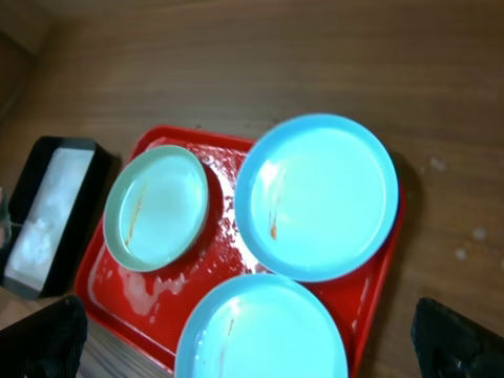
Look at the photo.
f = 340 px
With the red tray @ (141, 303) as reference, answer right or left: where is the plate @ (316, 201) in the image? Right
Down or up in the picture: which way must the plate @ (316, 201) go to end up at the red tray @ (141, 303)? Down
